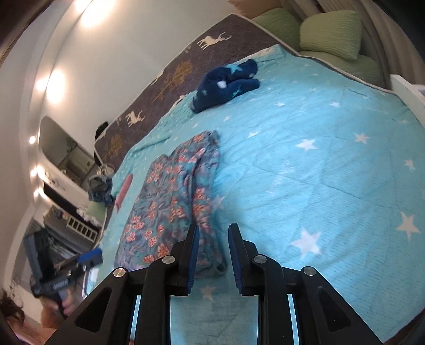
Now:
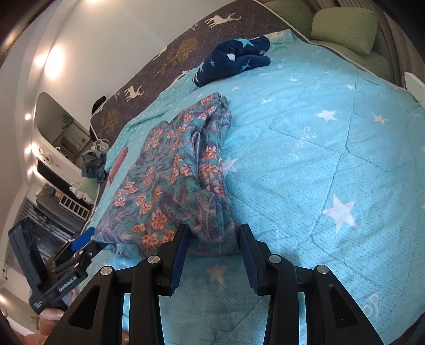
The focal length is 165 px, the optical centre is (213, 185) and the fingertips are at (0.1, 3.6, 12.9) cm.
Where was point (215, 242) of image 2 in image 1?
[205, 267]
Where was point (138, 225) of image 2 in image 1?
[148, 256]
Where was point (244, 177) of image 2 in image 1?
[228, 214]
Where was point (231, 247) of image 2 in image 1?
[216, 273]
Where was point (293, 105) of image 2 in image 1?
[277, 137]
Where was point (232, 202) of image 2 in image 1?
[218, 235]
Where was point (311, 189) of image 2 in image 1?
[281, 224]
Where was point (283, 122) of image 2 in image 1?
[264, 158]
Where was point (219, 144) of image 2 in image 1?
[207, 185]
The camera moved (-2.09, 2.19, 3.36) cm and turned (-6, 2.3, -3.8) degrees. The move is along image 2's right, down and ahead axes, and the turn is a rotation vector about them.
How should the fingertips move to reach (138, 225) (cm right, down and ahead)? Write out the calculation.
Match in image 1: (148, 256)
Lens distortion: too large to triangulate
Depth by eye ≈ 14.5 cm
Right of the camera ≈ -7.3 cm
Down from the camera ≈ 3.9 cm
Offset = (right, down, depth) - fingertips = (-7.3, 3.9, 14.5) - (0.1, 3.6, 12.9) = (-7.4, 0.3, 1.6) cm
Would closing now pinch that exact spot? no
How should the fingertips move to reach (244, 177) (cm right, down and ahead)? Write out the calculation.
Match in image 1: (228, 214)
Lens distortion: small
Corrected for the turn = (228, 214) rotated by (6, -2.3, 3.8) degrees = (220, 197)
Shift in x = 220 - 244 = -24 px
Pixels from centre = 220 - 213 = 7 px
Depth = (focal length × move right - pixels from centre × move ahead) / shift = (165 × (-2.09) - 7 × 3.36) / (-24) = (-344.85 - 23.52) / (-24) = -368.37 / (-24) = 15.3 cm
Right of the camera = (x - centre x) × depth / focal length = (244 - 213) × 15.3 / 165 = 2.9 cm
Down from the camera = (y - centre y) × depth / focal length = (177 - 185) × 15.3 / 165 = -0.7 cm
Offset = (right, down, depth) - fingertips = (2.9, -0.7, 15.3) - (0.1, 3.6, 12.9) = (2.8, -4.3, 2.4) cm
Would closing now pinch that exact spot? no
